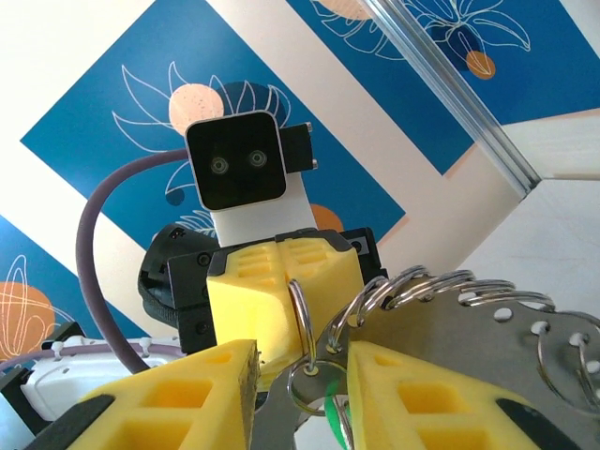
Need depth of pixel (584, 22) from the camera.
17.7 inches

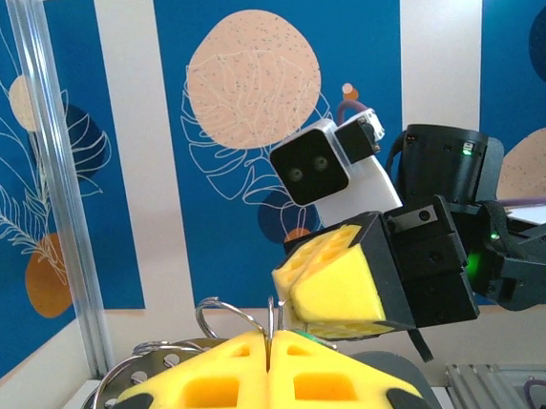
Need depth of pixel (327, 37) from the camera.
25.0 inches

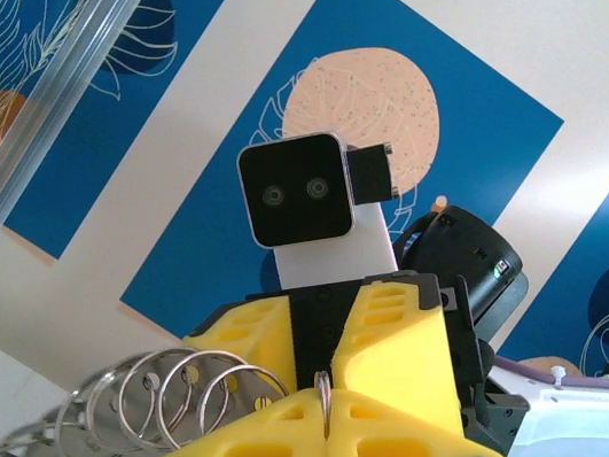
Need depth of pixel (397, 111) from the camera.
26.9 inches

